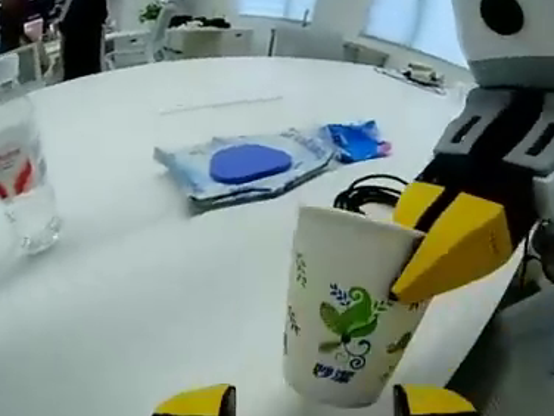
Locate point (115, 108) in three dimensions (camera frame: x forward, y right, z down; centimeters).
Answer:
(54.3, -32.4, -20.6)

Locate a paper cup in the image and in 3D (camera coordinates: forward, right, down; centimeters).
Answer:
(348, 317), at (11.0, 2.7, 4.1)

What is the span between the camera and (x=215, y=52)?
10.150 ft

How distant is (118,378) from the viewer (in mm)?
152

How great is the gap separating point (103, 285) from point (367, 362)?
0.198m

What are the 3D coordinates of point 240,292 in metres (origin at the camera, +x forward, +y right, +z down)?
(0.222, -0.027, 0.061)

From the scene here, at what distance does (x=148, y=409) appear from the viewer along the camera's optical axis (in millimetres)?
140

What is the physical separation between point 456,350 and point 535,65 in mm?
203

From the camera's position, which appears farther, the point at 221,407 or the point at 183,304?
the point at 183,304

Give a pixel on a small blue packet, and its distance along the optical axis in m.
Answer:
[355,139], 0.474 m

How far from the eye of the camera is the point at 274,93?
0.694 m

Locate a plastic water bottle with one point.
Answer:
(21, 170)

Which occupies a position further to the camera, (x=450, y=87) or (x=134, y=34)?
(x=134, y=34)

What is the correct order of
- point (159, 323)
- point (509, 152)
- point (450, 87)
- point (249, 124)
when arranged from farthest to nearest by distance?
point (450, 87) → point (249, 124) → point (159, 323) → point (509, 152)

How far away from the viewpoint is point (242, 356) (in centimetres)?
17.9

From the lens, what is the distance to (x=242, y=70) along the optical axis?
0.906 m

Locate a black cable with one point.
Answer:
[373,192]

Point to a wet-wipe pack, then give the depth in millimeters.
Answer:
(248,167), 354 millimeters

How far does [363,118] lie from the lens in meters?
0.629

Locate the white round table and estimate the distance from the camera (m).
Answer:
(130,298), 0.204 m

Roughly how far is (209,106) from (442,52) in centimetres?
238.8

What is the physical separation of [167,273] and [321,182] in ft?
0.708

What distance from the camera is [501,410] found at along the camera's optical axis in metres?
0.138
